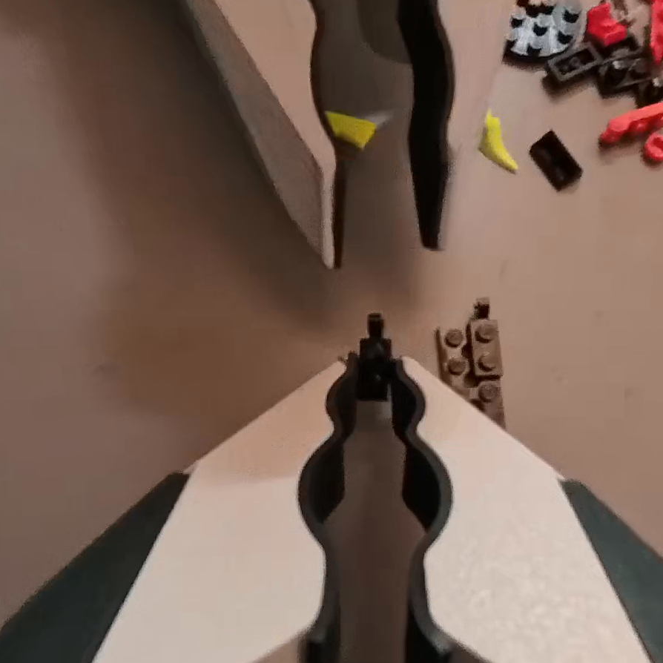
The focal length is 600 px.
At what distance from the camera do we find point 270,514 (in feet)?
0.279

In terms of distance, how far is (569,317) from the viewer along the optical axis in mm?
171

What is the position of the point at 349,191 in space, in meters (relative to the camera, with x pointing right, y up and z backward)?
(0.007, 0.039, -0.184)

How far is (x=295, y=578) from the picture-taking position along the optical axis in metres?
0.074

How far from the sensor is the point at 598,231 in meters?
0.179

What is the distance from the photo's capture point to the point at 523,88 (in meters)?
0.194

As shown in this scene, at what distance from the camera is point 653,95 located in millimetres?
187

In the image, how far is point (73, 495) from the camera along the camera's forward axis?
0.515 feet

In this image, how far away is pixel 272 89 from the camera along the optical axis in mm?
123

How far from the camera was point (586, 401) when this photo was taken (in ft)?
0.535
